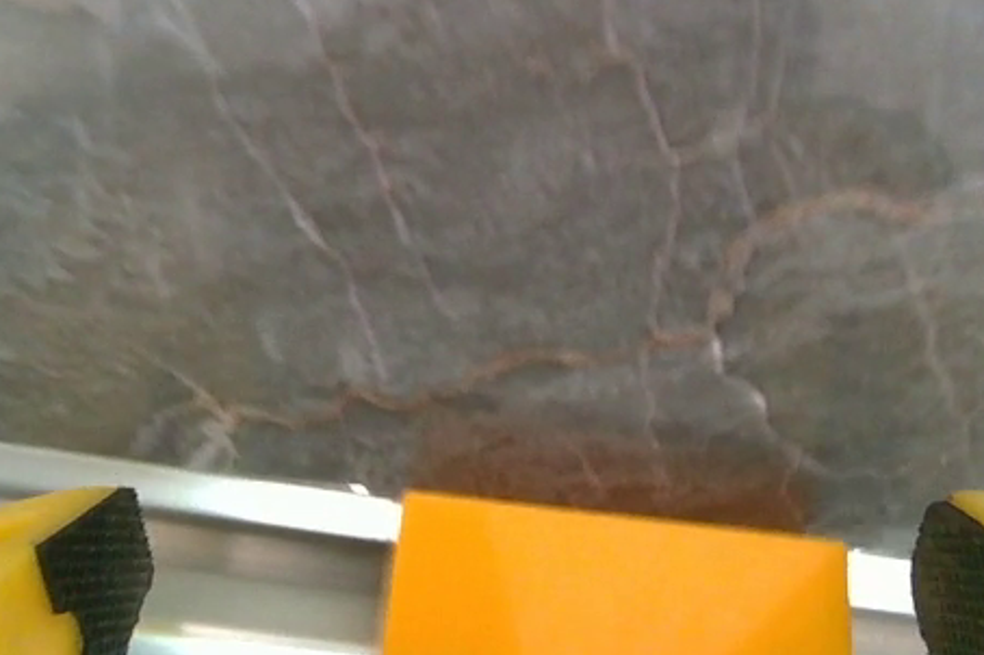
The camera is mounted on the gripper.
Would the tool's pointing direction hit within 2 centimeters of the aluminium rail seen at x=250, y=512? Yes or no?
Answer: no
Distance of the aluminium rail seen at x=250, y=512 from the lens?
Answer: The depth is 9.5 centimeters.
